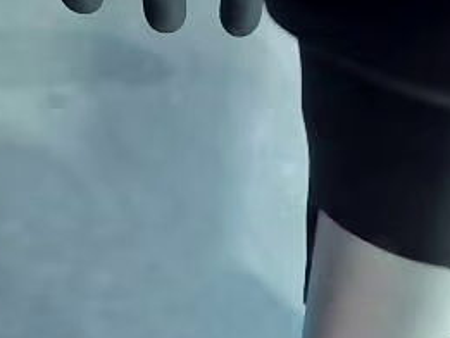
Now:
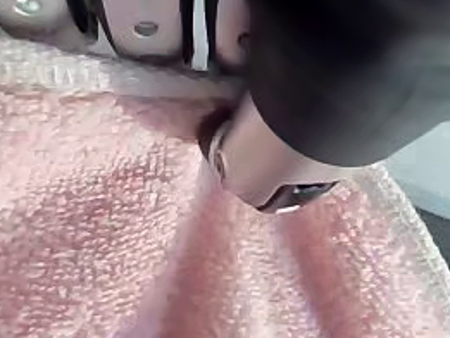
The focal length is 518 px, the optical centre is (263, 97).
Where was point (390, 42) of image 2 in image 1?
on the gripper
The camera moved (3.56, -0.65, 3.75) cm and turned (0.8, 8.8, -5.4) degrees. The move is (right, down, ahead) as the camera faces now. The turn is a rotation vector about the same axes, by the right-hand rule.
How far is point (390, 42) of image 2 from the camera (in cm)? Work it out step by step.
Match in image 1: it moves with the camera, so can't triangulate
Estimated depth ≈ 6.3 cm
